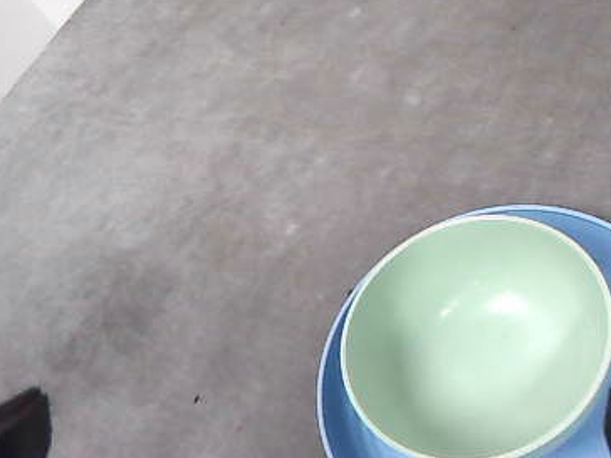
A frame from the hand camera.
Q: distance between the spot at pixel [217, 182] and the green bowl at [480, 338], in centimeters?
approx 26.7 centimeters

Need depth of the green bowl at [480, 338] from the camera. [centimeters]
The camera is 42.4 centimeters from the green bowl at [480, 338].

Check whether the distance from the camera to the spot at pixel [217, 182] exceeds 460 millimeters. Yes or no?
yes

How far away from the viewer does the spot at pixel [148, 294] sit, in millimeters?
I'd estimate 565 millimeters.

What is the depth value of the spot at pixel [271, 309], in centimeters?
I'd estimate 50.3 centimeters.

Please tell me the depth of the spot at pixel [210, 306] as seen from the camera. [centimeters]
Around 53.0 centimeters.

